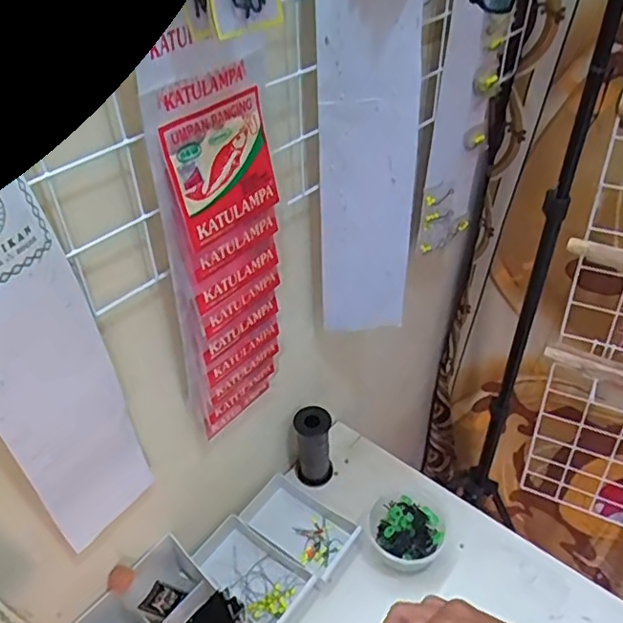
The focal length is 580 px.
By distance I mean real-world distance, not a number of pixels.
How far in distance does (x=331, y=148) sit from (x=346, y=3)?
4.92 inches

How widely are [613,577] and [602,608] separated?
1.751 ft

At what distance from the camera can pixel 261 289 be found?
55.0cm

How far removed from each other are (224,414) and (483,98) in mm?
490

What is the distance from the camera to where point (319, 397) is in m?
0.785

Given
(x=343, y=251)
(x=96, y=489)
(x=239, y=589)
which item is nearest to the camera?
(x=96, y=489)

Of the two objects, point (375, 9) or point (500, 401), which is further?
point (500, 401)

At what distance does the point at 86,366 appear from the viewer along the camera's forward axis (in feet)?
1.431

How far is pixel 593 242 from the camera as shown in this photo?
69.7cm

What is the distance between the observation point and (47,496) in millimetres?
461

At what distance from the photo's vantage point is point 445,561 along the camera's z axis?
2.376ft

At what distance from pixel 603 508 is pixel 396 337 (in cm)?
47.9

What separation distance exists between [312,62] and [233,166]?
128 mm

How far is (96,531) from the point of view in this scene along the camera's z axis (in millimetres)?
530

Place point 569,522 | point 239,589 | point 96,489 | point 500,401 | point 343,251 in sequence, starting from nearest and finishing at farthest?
point 96,489 < point 343,251 < point 239,589 < point 500,401 < point 569,522

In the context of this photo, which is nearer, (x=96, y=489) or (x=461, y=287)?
(x=96, y=489)

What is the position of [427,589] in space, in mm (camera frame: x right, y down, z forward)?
(142, 340, 708)

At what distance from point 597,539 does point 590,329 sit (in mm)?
539

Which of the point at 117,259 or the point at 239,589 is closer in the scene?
the point at 117,259

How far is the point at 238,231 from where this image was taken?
1.596 ft

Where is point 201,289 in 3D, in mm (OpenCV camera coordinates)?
(-91, -19, 480)

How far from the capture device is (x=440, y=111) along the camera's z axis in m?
0.693

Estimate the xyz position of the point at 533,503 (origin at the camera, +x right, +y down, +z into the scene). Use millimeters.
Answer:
(461, 398, 1201)
